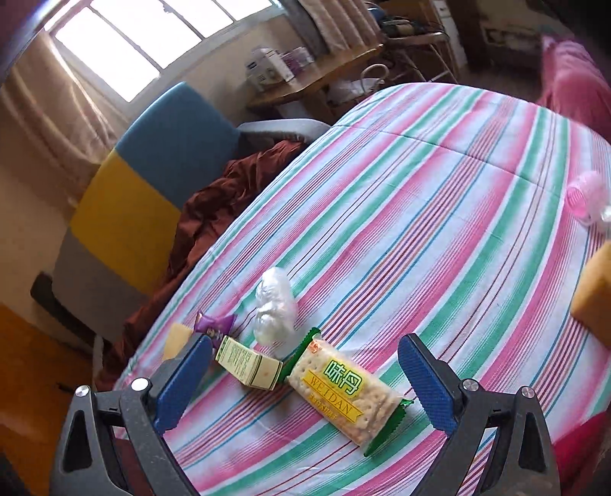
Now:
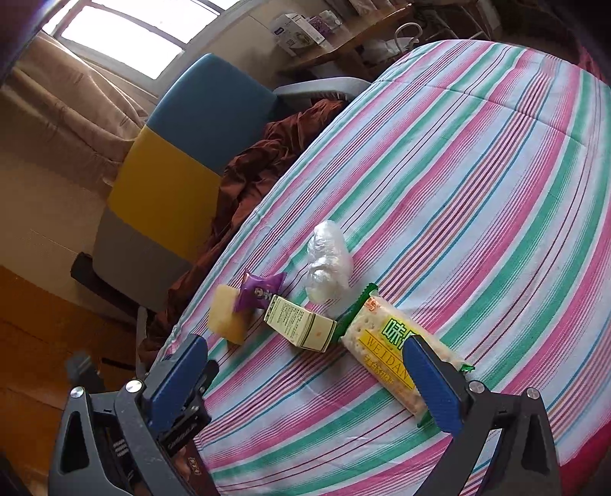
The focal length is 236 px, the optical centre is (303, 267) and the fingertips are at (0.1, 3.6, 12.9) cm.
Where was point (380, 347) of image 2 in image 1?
[322, 385]
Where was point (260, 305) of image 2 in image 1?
[212, 344]
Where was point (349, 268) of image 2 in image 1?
[295, 313]
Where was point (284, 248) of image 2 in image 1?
[236, 290]
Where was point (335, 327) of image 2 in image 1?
[281, 367]
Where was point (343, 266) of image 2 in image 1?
[289, 311]
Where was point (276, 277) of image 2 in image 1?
[227, 319]
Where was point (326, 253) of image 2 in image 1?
[272, 299]
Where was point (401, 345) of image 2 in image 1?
[341, 384]
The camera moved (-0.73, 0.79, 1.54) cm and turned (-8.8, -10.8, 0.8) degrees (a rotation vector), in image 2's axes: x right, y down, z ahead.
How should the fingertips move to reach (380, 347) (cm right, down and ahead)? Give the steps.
In image 1: (322, 385)
Lens distortion: too large to triangulate
Depth ≈ 15.6 cm
Right of the camera ≈ 5.5 cm
Down from the camera ≈ 5.7 cm
From the fingertips = (right, down, depth) − fingertips = (5.5, 5.7, 15.6) − (0.1, 3.6, 12.9) = (5.4, 2.1, 2.7) cm
Between the fingers? no
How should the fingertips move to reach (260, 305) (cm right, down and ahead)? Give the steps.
In image 1: (212, 344)
Lens distortion: small
Corrected for the turn = (212, 344) rotated by (8.8, 10.8, -0.8) degrees = (263, 303)
Parallax in x = 263 − 260 = 3 px, too small to triangulate
Depth ≈ 26.4 cm
Right of the camera ≈ -5.0 cm
Down from the camera ≈ 4.4 cm
From the fingertips = (right, down, depth) − fingertips = (-5.0, 4.4, 26.4) − (0.1, 3.6, 12.9) = (-5.1, 0.8, 13.5) cm
Between the fingers? no
